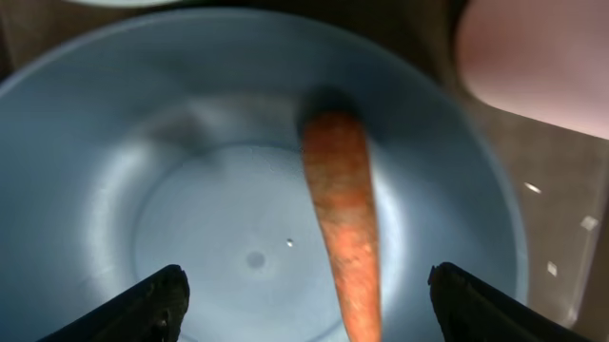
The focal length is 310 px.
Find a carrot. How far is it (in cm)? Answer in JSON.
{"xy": [335, 151], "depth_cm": 11.4}
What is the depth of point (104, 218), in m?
0.140
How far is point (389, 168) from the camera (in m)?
0.139
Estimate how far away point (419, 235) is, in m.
0.154
